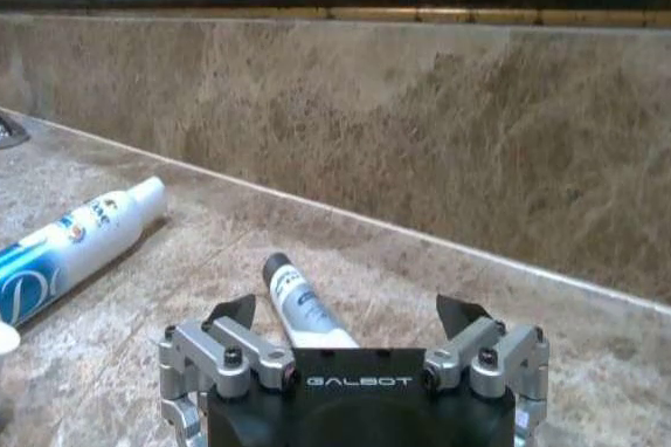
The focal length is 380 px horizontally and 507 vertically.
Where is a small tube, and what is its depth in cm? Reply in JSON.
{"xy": [297, 303], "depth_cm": 22.7}
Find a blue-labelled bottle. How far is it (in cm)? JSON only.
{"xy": [61, 241], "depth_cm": 26.2}
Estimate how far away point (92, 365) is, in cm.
22.4
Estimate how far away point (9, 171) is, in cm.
46.1
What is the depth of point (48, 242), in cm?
25.8
